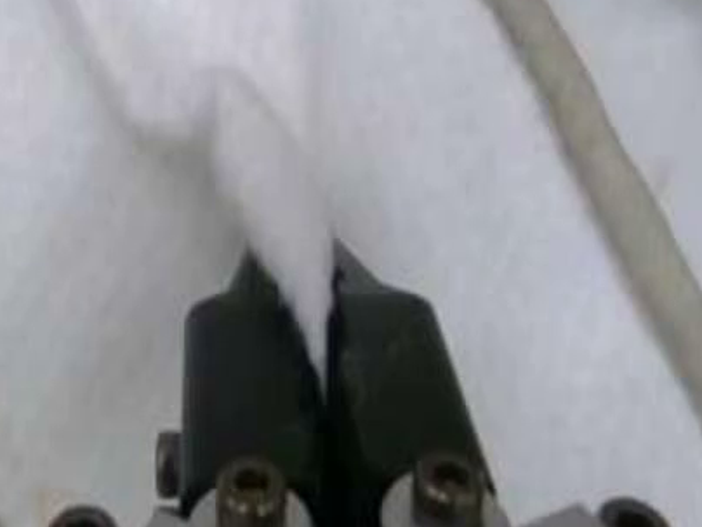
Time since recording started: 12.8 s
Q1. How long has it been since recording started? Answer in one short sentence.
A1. It has been 12.8 s since recording started.

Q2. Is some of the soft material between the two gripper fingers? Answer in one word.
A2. Yes

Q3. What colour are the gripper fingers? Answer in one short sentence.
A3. The gripper fingers are black.

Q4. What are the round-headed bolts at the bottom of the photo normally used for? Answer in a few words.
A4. Fastening parts together

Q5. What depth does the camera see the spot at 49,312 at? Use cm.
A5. Measured from the camera, the spot at 49,312 is 13.0 centimetres away.

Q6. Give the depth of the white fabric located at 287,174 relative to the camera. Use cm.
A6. Looking through the camera, the white fabric located at 287,174 is about 12.5 centimetres away.

